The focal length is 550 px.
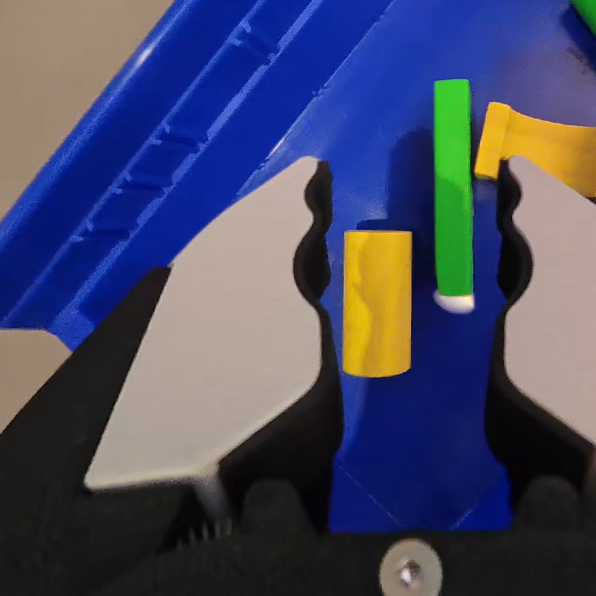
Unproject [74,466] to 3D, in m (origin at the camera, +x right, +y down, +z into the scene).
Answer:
(-0.024, 0.018, 0.075)

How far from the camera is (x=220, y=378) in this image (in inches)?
3.19

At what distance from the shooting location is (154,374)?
84 mm

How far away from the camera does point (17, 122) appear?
319 mm

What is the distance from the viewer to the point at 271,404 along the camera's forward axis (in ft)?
0.250

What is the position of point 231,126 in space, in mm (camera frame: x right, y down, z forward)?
(-26, -73, 230)

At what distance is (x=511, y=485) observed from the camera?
23.8cm

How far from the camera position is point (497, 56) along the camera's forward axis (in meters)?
0.223

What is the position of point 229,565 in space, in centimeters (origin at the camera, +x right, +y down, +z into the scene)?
(-0.5, 2.4, 5.9)

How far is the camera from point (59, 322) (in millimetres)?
261

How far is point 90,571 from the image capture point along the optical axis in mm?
66

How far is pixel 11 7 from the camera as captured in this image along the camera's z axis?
311 millimetres
